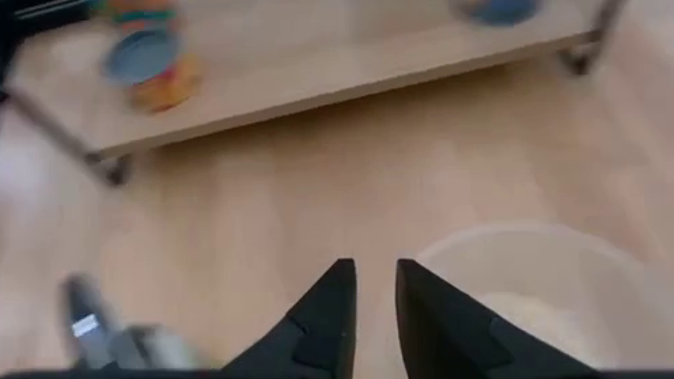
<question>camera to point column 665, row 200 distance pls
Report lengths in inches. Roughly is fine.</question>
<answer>11 in</answer>
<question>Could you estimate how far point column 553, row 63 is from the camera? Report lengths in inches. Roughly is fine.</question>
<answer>14 in</answer>
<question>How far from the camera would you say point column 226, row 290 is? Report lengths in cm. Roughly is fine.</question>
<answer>31 cm</answer>
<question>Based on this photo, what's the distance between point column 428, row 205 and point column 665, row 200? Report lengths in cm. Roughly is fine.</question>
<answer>16 cm</answer>
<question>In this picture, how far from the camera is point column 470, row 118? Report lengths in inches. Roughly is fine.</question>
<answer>14 in</answer>
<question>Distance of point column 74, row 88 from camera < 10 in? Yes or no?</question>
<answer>no</answer>
